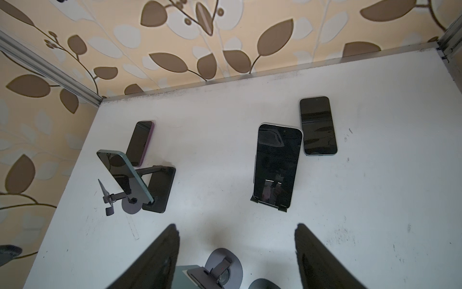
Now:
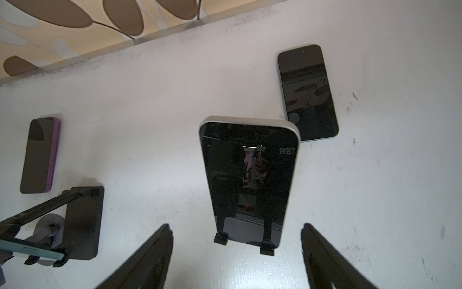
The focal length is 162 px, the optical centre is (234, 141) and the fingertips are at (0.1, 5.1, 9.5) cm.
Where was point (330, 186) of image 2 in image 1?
[329, 186]
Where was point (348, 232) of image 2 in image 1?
[340, 219]
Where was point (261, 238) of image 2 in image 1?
[279, 203]
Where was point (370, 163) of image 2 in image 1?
[359, 174]
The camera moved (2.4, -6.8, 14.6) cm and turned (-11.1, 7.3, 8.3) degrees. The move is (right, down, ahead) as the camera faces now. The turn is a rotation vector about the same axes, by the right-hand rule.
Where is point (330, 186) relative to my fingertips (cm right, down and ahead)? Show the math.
Match in image 1: (329, 186)
Lens distortion: small
Corrected for the turn = (329, 186) rotated by (11.1, -7.3, -8.3) degrees = (304, 140)
Shift in y = 140 - 186 = -46 px
Pixels from centre = 140 - 141 = -1 px
Depth = (focal length × move down - pixels from centre × move ahead) / shift = (162 × (-6.8) - (-1) × 14.6) / (-46) = (-1101.6 - (-14.6)) / (-46) = -1087 / (-46) = 23.6 cm
Right of the camera ≈ 13.9 cm
Down from the camera ≈ 6.1 cm
Offset = (right, down, depth) - fingertips = (13.9, 6.1, 23.6) - (0.1, 5.1, 9.5) = (13.8, 1.0, 14.1) cm
Between the fingers? no
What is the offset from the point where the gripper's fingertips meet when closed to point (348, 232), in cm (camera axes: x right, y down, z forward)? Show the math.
Match in image 1: (340, 219)
Lens distortion: small
Corrected for the turn = (340, 219) rotated by (11.1, -7.3, -8.3) degrees = (314, 167)
Shift in y = 167 - 232 = -65 px
Pixels from centre = 167 - 141 = 26 px
Depth = (focal length × move down - pixels from centre × move ahead) / shift = (162 × (-6.8) - 26 × 14.6) / (-65) = (-1101.6 - 379.6) / (-65) = -1481.2 / (-65) = 22.8 cm
Right of the camera ≈ 16.0 cm
Down from the camera ≈ 12.0 cm
Offset = (right, down, depth) - fingertips = (16.0, 12.0, 22.8) - (0.1, 5.1, 9.5) = (15.9, 6.9, 13.3) cm
Between the fingers? no
